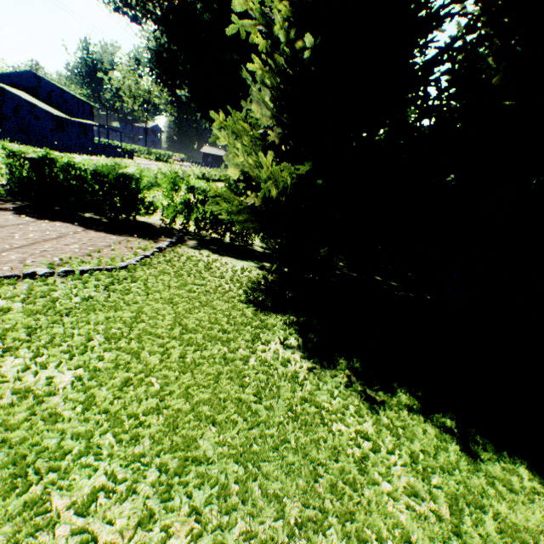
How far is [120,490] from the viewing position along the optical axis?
7.02ft

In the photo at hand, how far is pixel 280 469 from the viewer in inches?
96.7

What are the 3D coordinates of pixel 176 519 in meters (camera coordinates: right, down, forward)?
(-0.70, 1.82, 2.00)

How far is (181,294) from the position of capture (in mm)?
5188

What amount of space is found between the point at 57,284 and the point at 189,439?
13.2 feet

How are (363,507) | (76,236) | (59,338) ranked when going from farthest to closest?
(76,236) → (59,338) → (363,507)

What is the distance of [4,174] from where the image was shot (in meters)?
9.94

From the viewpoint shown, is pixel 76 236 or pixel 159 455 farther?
pixel 76 236

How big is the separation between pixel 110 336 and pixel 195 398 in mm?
1646

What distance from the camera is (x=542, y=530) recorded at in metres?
2.40

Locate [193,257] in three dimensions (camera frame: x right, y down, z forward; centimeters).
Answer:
(-206, -37, 712)

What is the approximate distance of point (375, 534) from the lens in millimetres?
2131

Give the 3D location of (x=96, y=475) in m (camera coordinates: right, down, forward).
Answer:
(-1.42, 1.65, 2.21)

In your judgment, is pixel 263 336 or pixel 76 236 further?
pixel 76 236

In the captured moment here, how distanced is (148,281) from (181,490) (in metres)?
3.96

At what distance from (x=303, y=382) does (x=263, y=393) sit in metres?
0.59

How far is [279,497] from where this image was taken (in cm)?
224

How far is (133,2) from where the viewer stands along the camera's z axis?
1694 centimetres

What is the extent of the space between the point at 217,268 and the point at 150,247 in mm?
2156

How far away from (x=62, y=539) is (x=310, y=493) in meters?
1.81

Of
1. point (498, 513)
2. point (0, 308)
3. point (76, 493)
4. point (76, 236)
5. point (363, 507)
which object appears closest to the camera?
point (76, 493)

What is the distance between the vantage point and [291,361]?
3934 millimetres

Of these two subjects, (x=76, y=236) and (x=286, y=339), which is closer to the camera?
(x=286, y=339)
